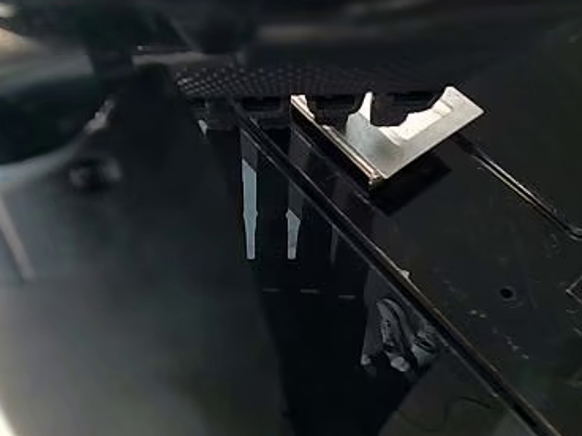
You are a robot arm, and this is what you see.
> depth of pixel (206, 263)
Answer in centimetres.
6.0 cm
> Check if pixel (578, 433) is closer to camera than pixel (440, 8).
no
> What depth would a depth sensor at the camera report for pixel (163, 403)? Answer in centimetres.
6.0 cm
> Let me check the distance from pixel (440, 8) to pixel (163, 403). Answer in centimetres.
5.6 cm
